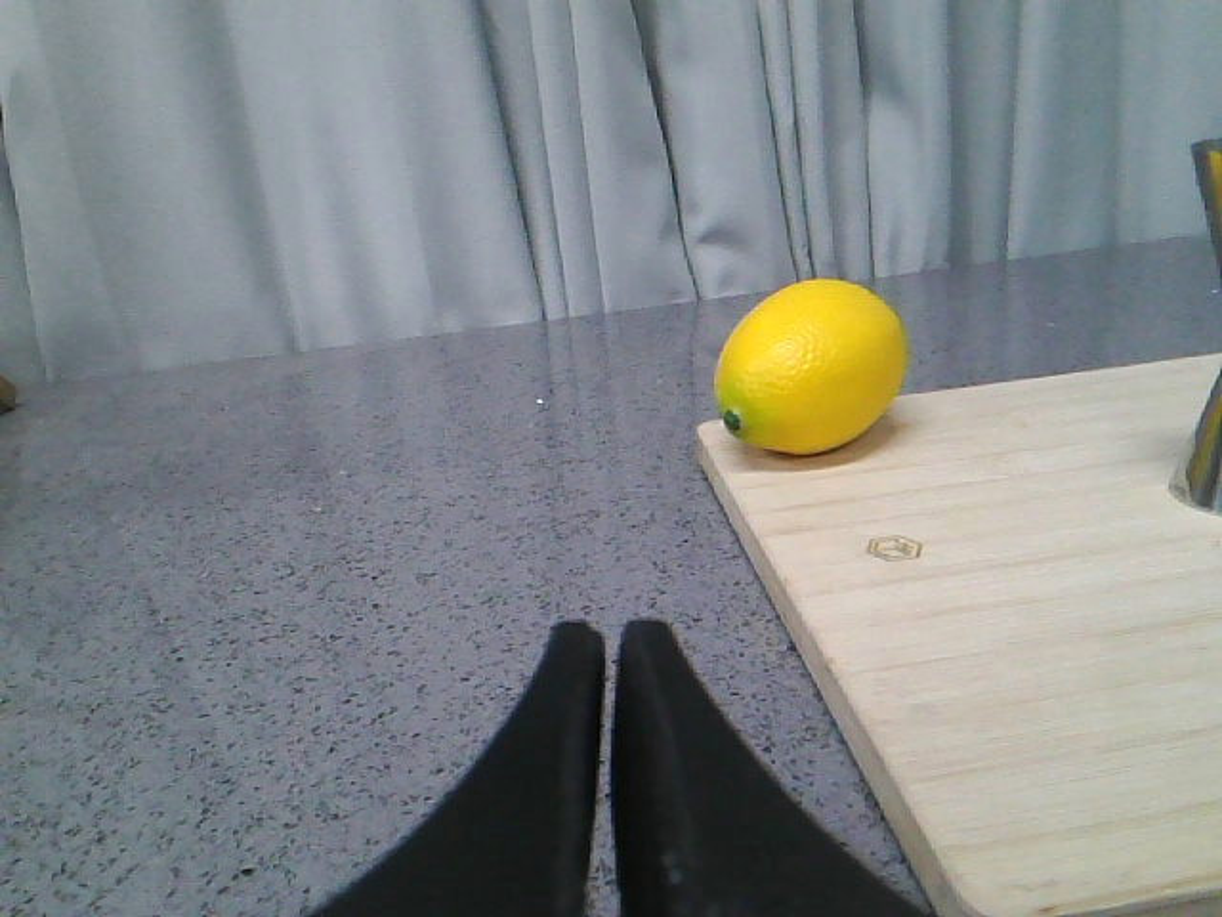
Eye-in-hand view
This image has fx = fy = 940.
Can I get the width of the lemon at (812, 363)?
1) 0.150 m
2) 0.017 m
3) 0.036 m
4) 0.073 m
4
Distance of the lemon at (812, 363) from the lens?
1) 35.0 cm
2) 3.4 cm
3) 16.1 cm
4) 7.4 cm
1
